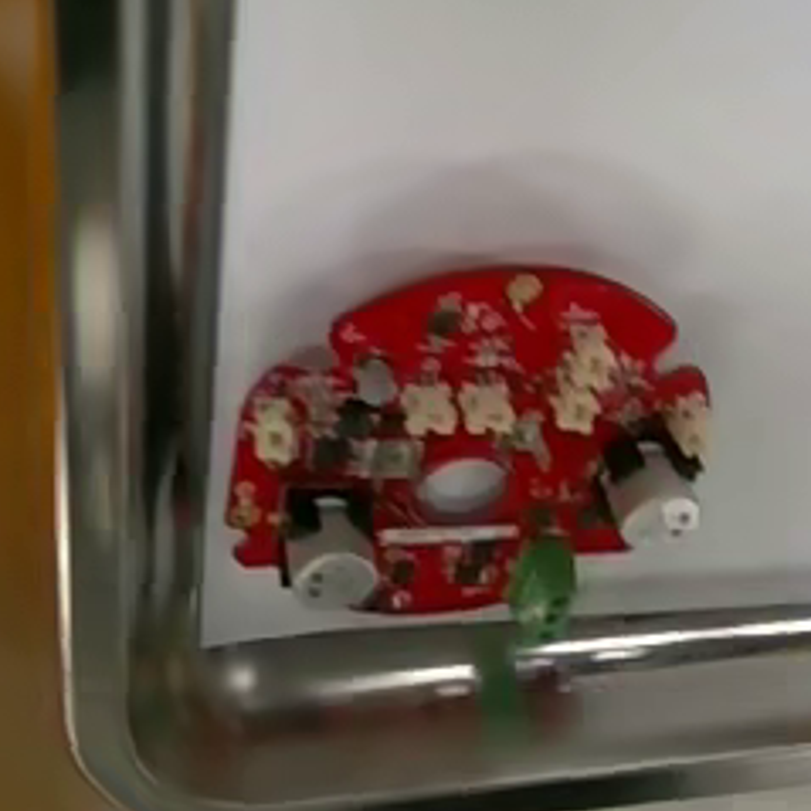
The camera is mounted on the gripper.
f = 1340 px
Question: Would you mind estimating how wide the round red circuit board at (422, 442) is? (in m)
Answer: 0.085 meters

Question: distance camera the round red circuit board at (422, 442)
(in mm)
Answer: 247 millimeters

